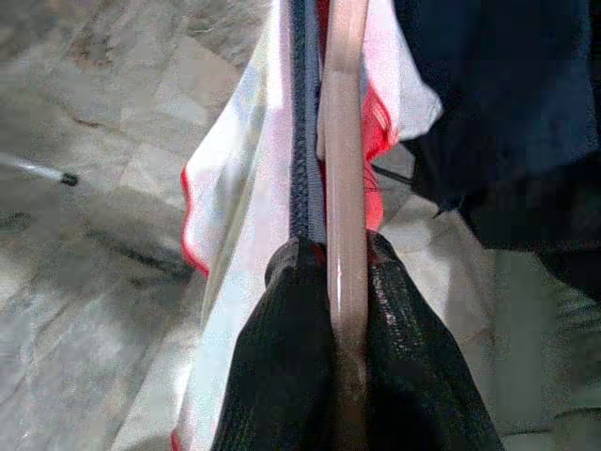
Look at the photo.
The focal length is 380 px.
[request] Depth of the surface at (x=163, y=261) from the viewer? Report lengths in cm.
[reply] 83
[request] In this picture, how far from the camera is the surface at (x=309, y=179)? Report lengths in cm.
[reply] 10
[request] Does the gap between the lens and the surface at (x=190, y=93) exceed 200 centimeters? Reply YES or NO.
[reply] NO
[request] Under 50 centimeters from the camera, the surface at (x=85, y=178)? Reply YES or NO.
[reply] NO
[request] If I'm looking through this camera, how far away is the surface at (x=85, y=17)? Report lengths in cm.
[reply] 122
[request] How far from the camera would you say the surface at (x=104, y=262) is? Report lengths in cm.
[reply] 81
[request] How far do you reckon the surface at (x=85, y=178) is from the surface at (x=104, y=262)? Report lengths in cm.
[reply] 23
